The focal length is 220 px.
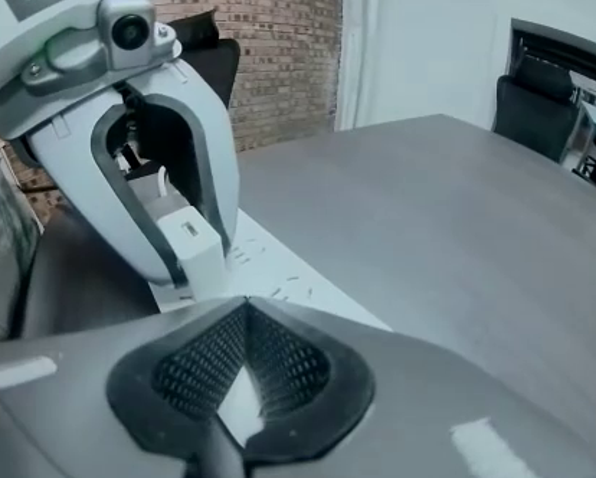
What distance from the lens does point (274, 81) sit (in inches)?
50.99

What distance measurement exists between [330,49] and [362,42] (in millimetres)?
395

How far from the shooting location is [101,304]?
0.375 feet

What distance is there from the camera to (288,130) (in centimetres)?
164.1

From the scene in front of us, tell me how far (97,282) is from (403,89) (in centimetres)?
177.8

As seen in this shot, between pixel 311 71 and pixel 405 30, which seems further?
pixel 311 71

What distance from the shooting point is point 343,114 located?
5.057 ft

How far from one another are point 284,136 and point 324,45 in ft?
2.743

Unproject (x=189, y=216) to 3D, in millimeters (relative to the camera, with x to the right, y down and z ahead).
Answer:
(-59, -11, 109)

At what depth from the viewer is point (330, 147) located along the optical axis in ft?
1.128

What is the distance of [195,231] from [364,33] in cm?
174.4

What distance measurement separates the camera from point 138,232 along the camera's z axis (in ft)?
0.301

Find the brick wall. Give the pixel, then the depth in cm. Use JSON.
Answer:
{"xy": [258, 3], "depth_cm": 87.1}

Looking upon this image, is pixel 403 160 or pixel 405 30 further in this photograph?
pixel 405 30

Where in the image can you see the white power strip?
(288, 269)

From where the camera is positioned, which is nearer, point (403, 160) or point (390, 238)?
point (390, 238)

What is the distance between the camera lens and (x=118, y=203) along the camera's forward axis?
8.4 centimetres

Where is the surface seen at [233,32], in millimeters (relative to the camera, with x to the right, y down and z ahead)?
(-328, -1248, 916)

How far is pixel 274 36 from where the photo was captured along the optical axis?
1082 millimetres
